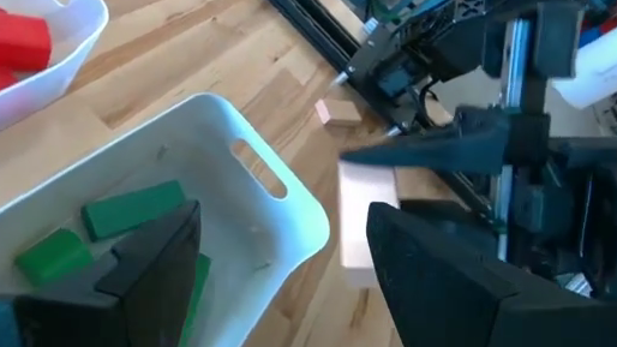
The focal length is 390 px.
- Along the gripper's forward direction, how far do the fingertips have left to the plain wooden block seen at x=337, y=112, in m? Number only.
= 0.381
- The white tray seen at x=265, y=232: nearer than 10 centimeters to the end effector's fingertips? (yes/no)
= No.
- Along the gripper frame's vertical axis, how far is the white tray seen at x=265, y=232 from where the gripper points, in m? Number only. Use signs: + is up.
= -0.117
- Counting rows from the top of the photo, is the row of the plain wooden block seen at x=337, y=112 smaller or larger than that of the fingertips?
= Smaller.
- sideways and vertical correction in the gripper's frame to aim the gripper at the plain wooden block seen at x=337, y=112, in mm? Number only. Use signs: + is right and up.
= [91, -63]
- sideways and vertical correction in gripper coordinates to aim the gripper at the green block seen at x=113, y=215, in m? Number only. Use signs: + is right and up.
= [-0.109, -0.075]
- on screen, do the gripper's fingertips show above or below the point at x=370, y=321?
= Above.
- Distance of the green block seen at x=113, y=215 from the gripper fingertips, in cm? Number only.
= 19.2
